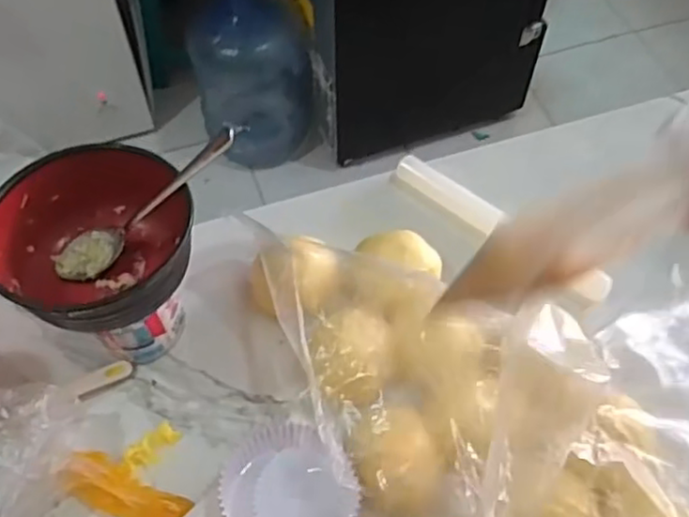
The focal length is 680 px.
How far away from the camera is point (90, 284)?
51.5cm

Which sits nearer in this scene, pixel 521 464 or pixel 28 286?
pixel 521 464

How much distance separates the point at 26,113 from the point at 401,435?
1.454 meters

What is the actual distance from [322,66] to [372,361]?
1.222 metres

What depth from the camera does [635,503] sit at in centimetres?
45.6

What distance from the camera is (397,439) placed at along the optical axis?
0.487m

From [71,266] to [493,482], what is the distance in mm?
347

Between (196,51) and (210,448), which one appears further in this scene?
(196,51)

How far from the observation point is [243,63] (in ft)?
5.144

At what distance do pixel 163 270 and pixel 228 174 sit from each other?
1.407 meters

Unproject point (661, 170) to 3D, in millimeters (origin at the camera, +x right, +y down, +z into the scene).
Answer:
(125, -35, 268)

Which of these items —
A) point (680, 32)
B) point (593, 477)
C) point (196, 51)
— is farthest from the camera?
point (680, 32)

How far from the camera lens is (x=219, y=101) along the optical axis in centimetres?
169.0

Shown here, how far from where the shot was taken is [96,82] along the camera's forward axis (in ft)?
5.361

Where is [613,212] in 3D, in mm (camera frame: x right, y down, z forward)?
(115, -20, 291)

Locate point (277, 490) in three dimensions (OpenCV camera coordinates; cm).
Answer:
(-5.0, 17.2, 50.0)

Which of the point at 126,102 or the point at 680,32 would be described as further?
the point at 680,32

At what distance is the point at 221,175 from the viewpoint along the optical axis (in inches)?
71.64

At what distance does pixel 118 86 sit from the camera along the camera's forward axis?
1664 millimetres

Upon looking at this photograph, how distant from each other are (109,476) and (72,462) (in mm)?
29

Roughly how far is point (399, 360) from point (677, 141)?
1.022 ft

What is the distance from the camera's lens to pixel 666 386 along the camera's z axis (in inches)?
19.89

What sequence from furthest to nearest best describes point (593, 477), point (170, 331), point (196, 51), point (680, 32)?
point (680, 32) > point (196, 51) > point (170, 331) > point (593, 477)
